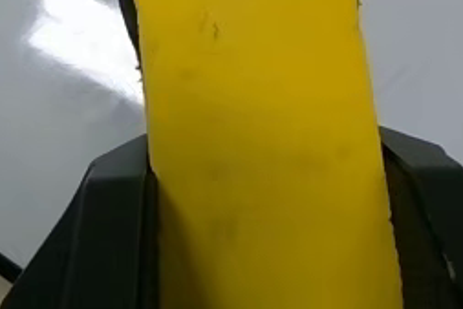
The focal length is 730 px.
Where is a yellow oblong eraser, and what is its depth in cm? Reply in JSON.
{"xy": [280, 280], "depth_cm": 8.0}
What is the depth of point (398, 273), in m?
0.08
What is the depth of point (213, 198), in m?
0.08
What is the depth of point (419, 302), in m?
0.07
